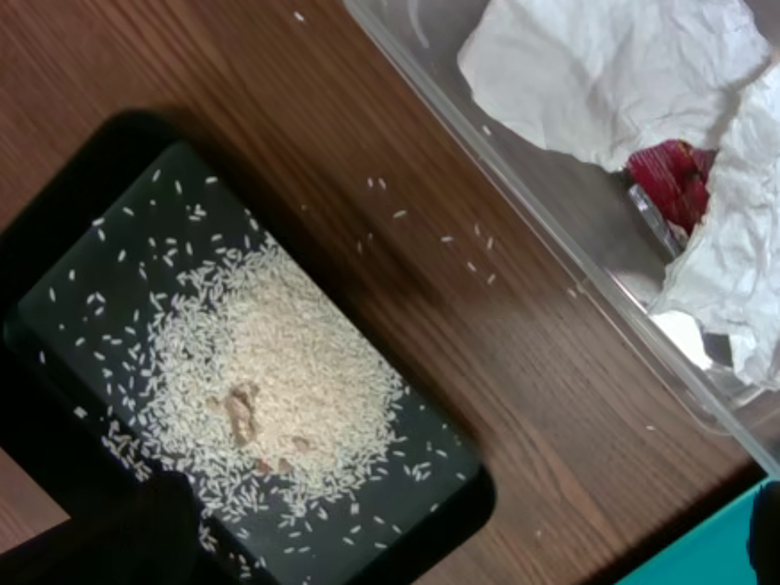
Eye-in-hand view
Prompt: How far ahead of your fingertips is the black tray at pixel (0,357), counting only the way the gripper faces, in centimeters? Digits only.
Response: 21.0

Prompt: Is the black tray left or right of the robot hand?
Response: left

